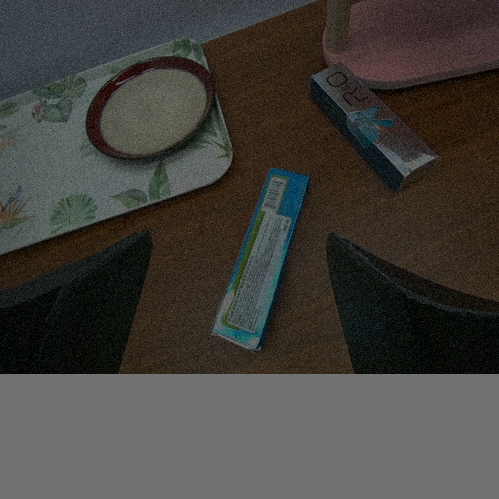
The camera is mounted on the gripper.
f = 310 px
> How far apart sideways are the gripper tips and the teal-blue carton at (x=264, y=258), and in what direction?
0.8 inches to the right
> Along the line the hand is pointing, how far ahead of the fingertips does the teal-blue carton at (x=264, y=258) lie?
2.9 inches
